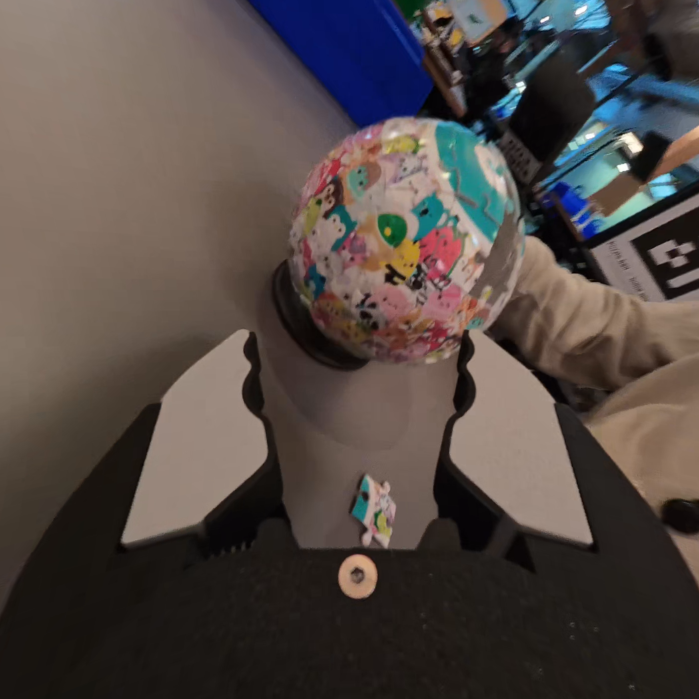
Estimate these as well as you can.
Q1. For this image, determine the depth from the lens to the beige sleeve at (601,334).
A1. Depth: 38.9 cm.

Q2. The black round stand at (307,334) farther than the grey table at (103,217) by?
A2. 4.8 cm farther.

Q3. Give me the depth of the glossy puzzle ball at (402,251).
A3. 12.9 cm, roughly.

